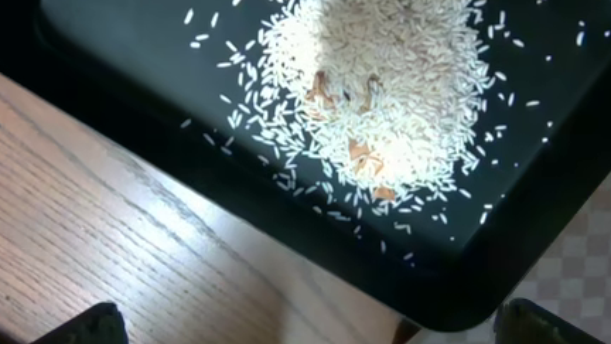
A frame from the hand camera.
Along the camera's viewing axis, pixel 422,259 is 0.249m out.
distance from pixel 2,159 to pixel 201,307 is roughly 0.133m
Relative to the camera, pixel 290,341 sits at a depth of 0.266m.
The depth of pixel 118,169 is 0.241m.
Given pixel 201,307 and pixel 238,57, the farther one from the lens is pixel 201,307.
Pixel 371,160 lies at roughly 0.232m from the camera.
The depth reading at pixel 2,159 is 0.241m.
